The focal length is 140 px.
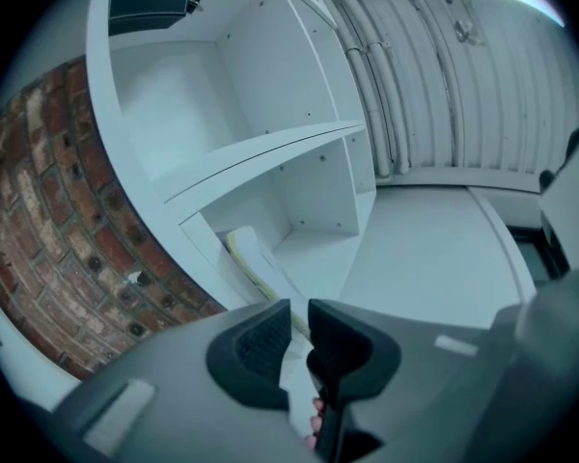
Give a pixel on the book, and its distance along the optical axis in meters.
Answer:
[244,261], 0.097 meters

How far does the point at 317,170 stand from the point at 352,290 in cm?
53.6

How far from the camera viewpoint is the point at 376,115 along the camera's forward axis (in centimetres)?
73.8

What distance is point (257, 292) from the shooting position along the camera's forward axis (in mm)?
129

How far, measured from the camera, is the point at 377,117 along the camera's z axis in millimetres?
745

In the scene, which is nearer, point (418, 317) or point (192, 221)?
point (192, 221)

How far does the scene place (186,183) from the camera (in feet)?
0.259

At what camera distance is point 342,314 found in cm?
7.7

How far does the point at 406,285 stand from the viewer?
495 millimetres

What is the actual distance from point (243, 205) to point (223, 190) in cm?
29.2

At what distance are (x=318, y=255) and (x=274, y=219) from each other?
182 millimetres

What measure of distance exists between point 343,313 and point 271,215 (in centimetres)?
39.7

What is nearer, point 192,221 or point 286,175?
point 192,221

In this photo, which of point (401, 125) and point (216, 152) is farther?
point (401, 125)

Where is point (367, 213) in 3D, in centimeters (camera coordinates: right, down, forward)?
(26.7, -6.1, 46.0)

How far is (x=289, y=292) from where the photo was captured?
13.4 centimetres

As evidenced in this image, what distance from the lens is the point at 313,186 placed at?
37.3 cm

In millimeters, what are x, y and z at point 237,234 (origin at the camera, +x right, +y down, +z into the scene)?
(-34, 2, 95)
